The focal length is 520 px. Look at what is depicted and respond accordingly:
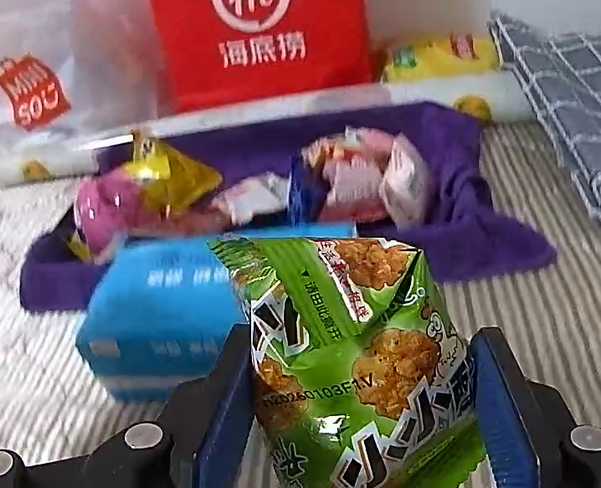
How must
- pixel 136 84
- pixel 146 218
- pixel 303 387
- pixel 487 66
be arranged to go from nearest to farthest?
pixel 303 387
pixel 146 218
pixel 487 66
pixel 136 84

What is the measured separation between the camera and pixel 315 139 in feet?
1.59

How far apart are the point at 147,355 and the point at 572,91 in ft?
1.26

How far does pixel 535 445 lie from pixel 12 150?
668 millimetres

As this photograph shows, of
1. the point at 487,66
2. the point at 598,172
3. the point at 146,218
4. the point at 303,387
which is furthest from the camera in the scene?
the point at 487,66

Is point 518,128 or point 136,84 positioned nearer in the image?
point 518,128

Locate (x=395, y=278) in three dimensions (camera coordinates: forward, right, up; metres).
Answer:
(0.110, 0.020, -0.008)

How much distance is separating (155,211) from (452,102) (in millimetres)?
289

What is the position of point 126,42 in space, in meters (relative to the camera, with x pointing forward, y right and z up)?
(0.555, -0.212, 0.233)

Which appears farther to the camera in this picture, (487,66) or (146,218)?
(487,66)

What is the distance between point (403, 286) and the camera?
0.11 metres

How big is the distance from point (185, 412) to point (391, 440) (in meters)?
0.04

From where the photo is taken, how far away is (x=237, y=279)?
0.366ft

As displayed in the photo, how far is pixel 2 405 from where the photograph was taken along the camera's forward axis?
30.2 cm

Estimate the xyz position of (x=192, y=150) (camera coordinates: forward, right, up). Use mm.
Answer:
(507, -109, 92)

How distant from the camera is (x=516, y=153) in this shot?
0.43 metres

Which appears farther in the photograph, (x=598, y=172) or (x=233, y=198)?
(x=233, y=198)

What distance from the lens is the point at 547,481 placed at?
66mm

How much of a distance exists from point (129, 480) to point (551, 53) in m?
0.51

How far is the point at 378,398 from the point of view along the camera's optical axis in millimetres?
101

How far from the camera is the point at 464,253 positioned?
12.22 inches

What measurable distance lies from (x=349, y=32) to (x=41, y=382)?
0.42m

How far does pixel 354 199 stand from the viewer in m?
0.35
